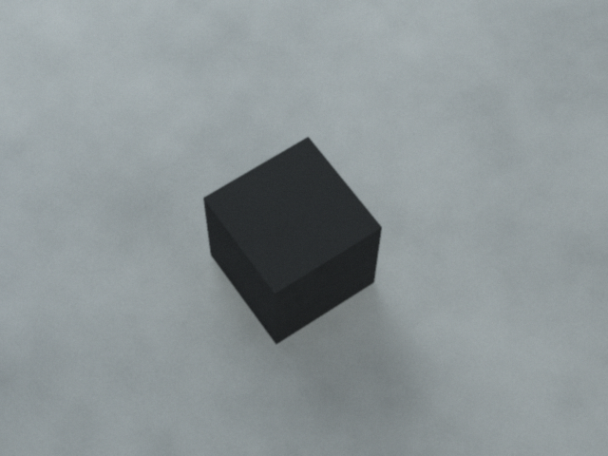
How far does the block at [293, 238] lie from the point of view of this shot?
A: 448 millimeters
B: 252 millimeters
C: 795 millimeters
A

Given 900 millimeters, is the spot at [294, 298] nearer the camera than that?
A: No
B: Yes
B

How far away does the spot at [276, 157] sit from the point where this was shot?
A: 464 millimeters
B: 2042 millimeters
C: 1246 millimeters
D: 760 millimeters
A

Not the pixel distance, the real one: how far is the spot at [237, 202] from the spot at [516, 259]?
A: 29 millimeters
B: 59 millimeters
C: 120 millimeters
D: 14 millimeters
C

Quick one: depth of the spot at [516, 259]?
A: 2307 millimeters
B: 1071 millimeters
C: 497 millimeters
C

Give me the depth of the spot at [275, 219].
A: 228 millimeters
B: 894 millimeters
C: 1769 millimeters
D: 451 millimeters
D

